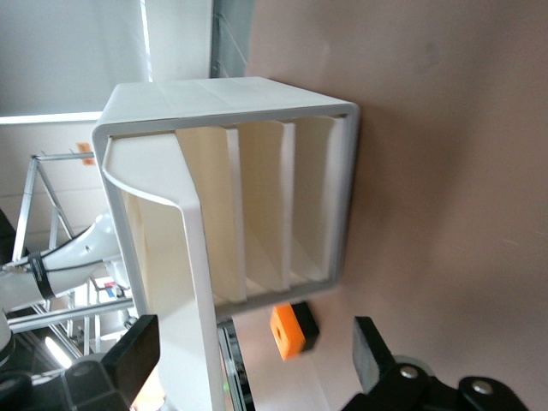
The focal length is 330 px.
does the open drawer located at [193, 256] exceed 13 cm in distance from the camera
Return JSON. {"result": true}
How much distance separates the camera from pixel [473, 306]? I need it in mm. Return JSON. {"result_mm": 290}
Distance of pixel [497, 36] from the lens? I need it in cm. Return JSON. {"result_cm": 23.9}
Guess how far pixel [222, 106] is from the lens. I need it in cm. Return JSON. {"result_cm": 36.9}
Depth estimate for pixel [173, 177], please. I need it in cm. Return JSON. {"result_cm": 24.5}
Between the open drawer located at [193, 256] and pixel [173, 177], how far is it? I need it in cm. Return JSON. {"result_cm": 6.1}
